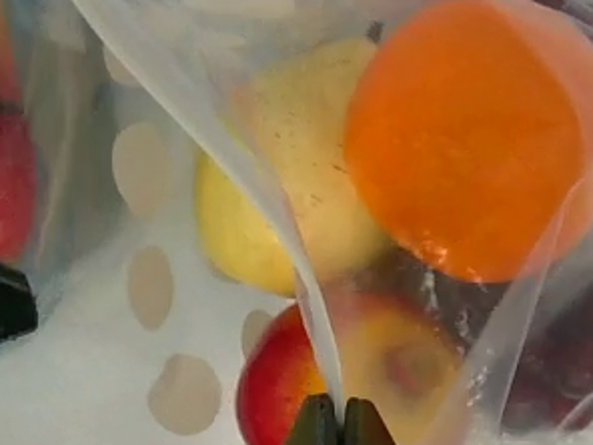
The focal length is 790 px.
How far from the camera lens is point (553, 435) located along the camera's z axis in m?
0.297

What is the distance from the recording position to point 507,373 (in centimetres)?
27.8

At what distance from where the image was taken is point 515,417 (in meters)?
0.290

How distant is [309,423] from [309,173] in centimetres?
13.5

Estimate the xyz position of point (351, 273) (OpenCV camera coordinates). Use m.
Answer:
(0.018, 0.016, 0.249)

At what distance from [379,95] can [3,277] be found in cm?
11.6

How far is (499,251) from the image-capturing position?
8.73 inches

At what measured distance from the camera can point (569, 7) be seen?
30.9 cm

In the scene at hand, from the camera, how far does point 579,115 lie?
215 millimetres

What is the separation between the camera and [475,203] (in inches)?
8.74

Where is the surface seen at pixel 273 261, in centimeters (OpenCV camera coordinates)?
(-0.8, 1.4, 26.9)

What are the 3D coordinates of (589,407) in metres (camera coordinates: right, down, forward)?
(0.116, 0.073, 0.297)

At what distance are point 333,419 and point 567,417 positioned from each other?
0.199 meters

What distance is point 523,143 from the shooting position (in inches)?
8.58

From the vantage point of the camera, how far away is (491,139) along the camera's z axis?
0.220m
